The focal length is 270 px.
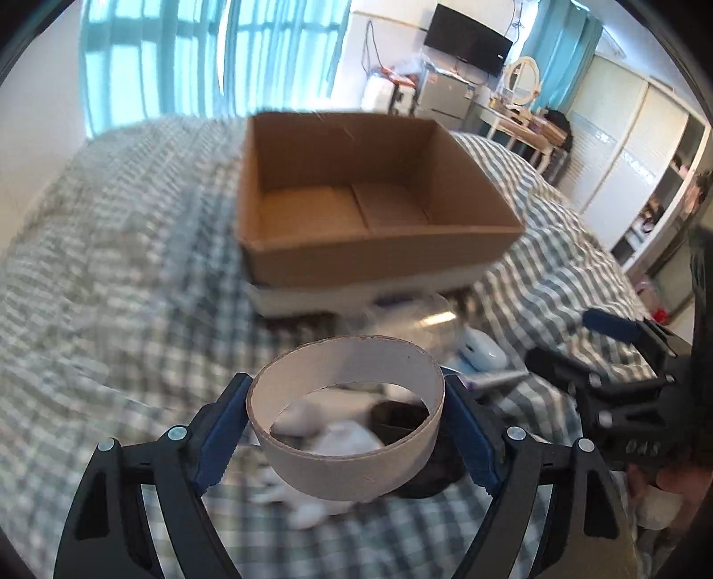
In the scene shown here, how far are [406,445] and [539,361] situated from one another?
100 mm

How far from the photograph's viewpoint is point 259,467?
0.138m

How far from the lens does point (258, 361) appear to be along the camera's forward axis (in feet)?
0.677

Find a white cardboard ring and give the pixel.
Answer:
(352, 463)

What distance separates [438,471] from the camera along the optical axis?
0.462 ft

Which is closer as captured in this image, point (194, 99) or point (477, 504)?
point (477, 504)

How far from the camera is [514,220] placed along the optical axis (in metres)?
0.200

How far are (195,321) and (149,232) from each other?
0.413 feet

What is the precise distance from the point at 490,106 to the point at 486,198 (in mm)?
2252

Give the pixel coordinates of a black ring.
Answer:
[428,472]

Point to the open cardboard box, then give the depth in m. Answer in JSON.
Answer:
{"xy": [356, 262], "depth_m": 0.163}

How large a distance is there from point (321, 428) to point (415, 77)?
7.112 ft

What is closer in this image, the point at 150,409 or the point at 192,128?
the point at 150,409

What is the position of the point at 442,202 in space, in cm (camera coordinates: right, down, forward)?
(11.5, -12.2, 29.5)

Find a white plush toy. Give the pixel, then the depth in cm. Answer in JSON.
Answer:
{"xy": [307, 507], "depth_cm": 11.3}

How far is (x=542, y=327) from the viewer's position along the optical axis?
20.8 cm

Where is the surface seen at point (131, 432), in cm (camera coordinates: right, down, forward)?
(-13.3, 7.9, 11.8)

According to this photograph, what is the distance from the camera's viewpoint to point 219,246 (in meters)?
0.252

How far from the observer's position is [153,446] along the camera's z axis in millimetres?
60

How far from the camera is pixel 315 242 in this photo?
14.0 cm
